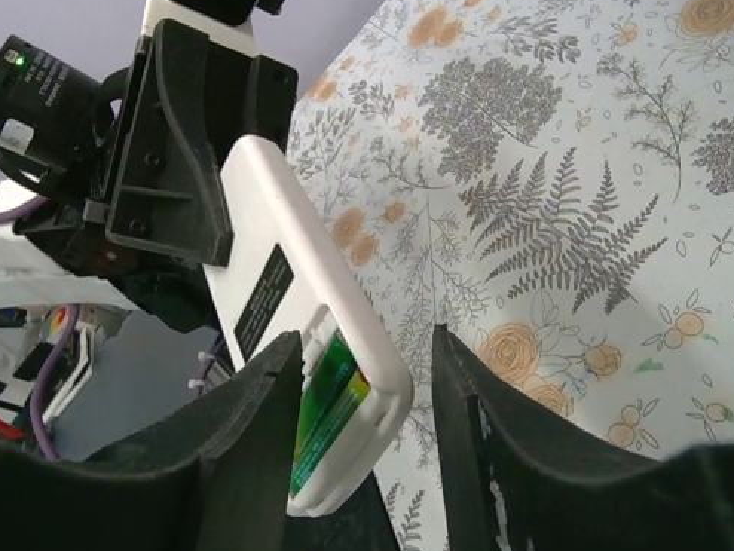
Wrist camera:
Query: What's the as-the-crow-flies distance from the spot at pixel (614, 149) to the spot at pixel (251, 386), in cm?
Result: About 30.8 cm.
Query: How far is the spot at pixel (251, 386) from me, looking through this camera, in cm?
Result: Somewhere near 10.4 cm.
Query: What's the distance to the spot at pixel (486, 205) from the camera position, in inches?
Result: It's about 15.7 in away.
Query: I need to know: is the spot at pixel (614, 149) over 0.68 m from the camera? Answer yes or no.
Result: No.
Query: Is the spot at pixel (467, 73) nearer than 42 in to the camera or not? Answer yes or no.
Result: Yes.
